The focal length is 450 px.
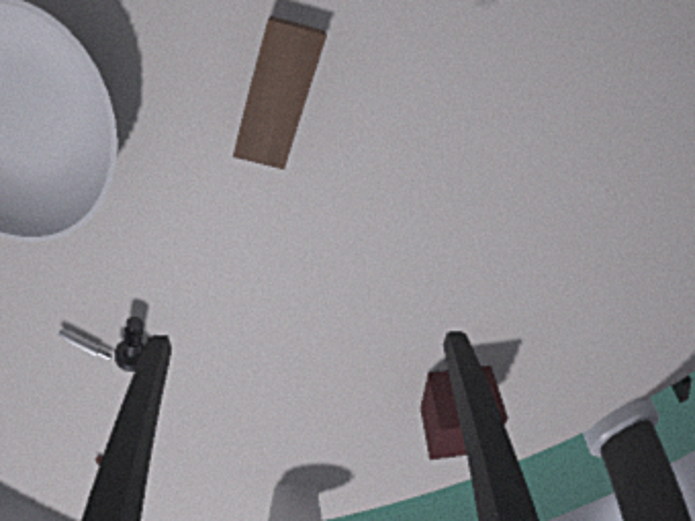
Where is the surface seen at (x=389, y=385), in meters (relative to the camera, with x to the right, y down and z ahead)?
(0.032, 0.093, 0.328)

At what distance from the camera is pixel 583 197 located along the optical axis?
23.4cm

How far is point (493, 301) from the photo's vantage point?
0.280 m

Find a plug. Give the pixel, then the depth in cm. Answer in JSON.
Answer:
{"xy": [82, 344], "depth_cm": 26.9}

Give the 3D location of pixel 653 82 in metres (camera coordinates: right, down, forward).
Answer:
(0.165, -0.092, 0.191)

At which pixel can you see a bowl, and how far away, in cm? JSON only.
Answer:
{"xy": [11, 119], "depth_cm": 17.1}

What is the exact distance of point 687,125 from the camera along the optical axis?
0.207 metres

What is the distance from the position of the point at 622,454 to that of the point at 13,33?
1.905 ft

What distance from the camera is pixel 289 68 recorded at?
168 millimetres

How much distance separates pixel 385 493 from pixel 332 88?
448 mm

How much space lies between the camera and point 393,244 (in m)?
0.244

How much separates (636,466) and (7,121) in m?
0.571

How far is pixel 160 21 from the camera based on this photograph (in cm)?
15.9

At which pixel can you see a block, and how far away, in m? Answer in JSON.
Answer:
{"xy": [279, 90], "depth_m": 0.174}

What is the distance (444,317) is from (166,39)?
0.225m

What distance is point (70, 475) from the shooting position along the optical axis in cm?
43.5

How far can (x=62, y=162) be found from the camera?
19.0cm

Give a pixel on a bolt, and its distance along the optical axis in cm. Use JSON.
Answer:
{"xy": [131, 346], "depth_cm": 26.0}
